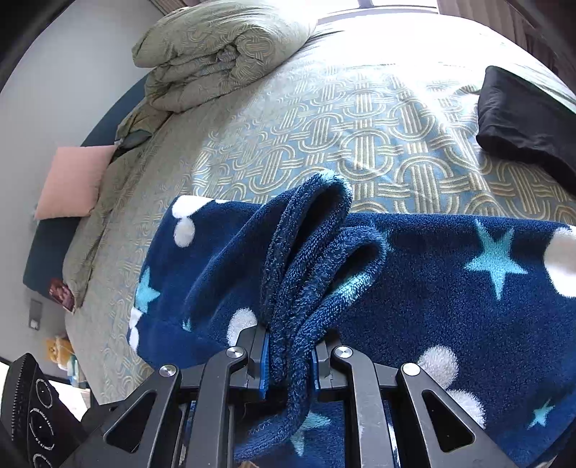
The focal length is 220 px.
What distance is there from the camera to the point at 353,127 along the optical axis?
0.255 metres

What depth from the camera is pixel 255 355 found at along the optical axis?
0.081 m

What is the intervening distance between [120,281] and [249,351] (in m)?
0.485

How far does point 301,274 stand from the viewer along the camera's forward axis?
9.8 cm

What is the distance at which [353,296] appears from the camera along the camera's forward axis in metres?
0.096

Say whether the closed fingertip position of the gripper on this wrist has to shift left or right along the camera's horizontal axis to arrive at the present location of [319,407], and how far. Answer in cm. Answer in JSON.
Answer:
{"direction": "right", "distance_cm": 2.0}

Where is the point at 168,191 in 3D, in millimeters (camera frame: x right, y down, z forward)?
(-271, -137, 436)

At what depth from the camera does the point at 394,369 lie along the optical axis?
72 mm

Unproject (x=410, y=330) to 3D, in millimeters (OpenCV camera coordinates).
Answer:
(78, 50, 120)

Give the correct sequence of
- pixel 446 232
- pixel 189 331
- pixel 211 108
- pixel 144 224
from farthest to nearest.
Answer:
pixel 211 108
pixel 144 224
pixel 189 331
pixel 446 232

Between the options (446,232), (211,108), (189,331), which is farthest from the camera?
(211,108)

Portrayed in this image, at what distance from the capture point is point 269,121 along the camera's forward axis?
0.356 metres

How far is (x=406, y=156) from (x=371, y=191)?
6.4cm

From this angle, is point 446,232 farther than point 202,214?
No

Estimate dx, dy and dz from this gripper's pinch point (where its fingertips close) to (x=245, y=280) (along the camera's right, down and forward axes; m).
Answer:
(-0.030, -0.017, 0.019)

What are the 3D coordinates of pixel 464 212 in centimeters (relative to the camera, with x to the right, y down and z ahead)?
(15.7, -3.5, 15.1)

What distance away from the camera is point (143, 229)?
16.87 inches

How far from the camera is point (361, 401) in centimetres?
5.4

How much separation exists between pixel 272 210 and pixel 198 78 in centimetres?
79.3

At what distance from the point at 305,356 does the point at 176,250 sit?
183mm

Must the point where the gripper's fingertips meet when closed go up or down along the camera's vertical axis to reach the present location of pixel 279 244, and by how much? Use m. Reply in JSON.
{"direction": "up", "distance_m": 0.040}

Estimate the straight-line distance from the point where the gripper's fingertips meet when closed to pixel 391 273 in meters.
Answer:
0.074

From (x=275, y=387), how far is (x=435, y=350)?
9.7 centimetres

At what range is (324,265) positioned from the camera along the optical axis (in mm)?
98

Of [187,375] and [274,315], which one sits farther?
[274,315]

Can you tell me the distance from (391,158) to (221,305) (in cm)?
22.2
